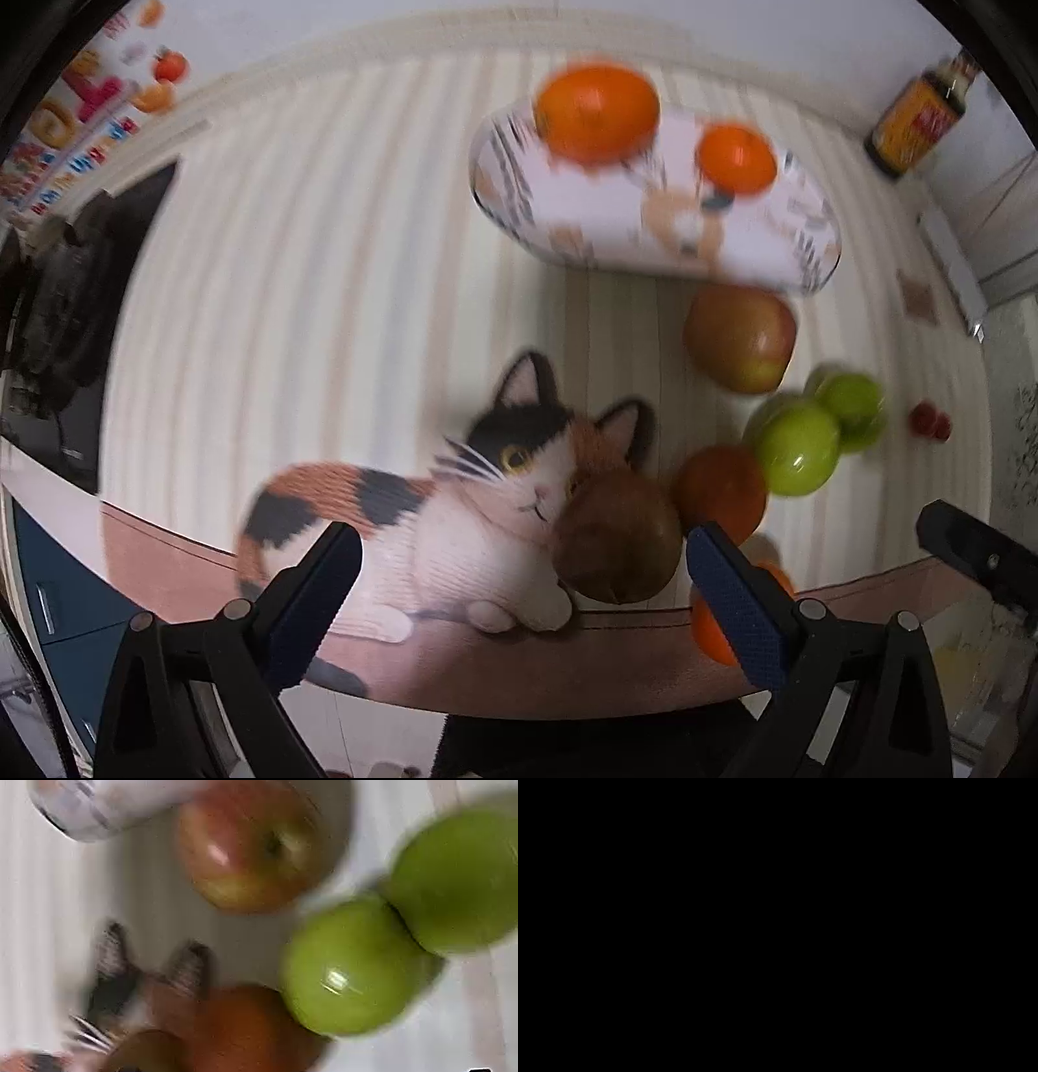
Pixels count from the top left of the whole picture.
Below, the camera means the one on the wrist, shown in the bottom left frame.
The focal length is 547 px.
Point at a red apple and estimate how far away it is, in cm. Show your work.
Location: (250, 845)
Edges: (189, 876), (318, 812)
Size in the image = sqrt((318 - 189)**2 + (876 - 812)**2) = 144 px
Physical size ~ 6.0 cm
Depth = focal length * physical size / size in the image = 547 * 6.0 / 144 = 22.8 cm
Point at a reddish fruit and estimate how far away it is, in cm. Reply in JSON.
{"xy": [241, 1044], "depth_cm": 21.5}
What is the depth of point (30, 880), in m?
0.356
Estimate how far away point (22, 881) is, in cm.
36.1
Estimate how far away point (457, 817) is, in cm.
18.9
